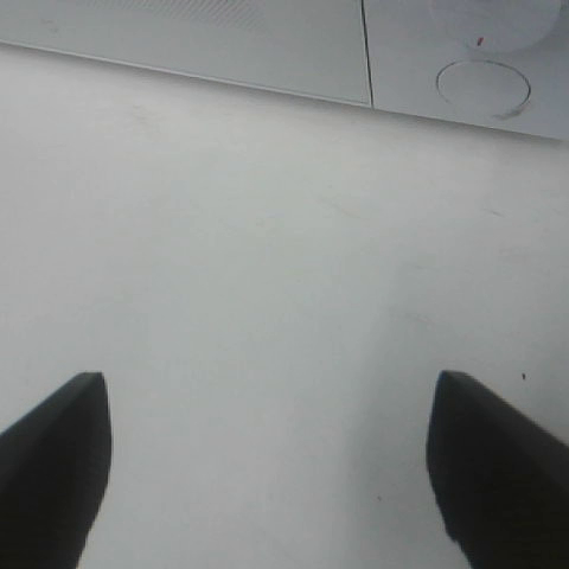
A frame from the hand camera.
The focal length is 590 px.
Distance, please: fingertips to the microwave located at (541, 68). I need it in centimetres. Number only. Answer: 17.0
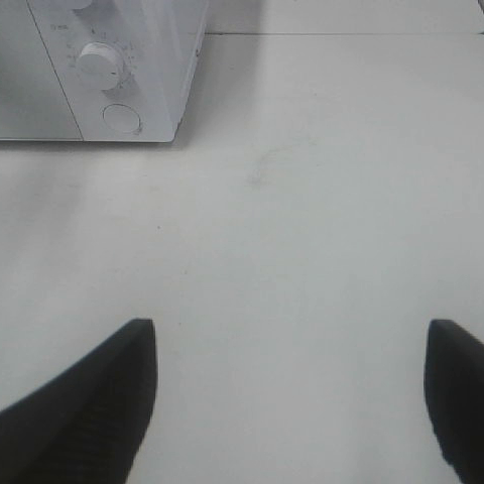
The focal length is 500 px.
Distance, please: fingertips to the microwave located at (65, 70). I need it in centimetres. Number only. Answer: 42.6
